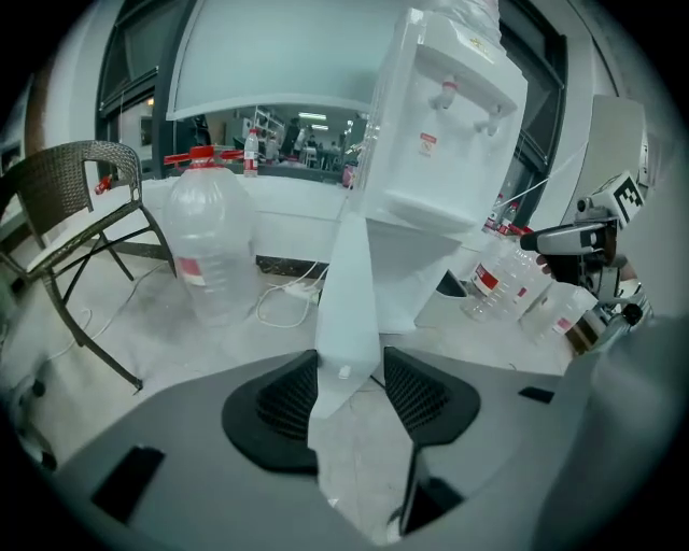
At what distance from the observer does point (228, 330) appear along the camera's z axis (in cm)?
46.8

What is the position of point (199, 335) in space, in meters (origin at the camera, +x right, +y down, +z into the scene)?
(-0.495, 0.211, 0.419)

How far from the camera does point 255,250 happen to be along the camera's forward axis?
25.68 inches

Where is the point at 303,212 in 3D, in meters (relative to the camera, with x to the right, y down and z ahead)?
(-0.168, -0.237, 0.602)

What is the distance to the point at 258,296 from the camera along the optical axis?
60.2cm

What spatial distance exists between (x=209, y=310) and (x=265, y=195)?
49.0 centimetres

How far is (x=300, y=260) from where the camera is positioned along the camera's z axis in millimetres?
701

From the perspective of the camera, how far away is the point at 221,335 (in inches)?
17.61

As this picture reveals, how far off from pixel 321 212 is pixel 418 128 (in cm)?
44.9

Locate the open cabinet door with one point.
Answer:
(347, 292)

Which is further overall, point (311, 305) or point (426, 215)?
point (311, 305)

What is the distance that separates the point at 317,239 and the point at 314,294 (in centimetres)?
22.8

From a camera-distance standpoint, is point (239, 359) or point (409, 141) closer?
point (409, 141)

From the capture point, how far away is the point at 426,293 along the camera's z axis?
484mm

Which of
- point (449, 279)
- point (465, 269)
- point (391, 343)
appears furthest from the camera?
point (465, 269)

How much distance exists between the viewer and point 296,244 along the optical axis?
0.66 meters

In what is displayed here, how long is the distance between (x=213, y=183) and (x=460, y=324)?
43.40 inches

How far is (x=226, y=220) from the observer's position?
355mm
